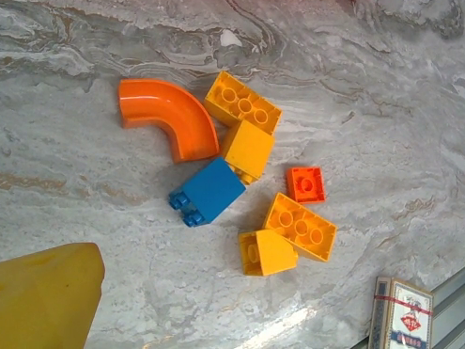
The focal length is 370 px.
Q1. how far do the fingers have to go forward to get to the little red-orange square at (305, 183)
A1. 8.0 inches.

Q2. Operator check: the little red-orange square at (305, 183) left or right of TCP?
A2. Right.

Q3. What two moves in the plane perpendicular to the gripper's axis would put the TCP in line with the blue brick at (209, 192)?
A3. Left 2.0 inches and down 3.2 inches.

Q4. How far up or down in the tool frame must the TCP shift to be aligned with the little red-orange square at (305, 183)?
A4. Down 4.6 inches.

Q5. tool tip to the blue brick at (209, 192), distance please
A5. 6.8 inches.

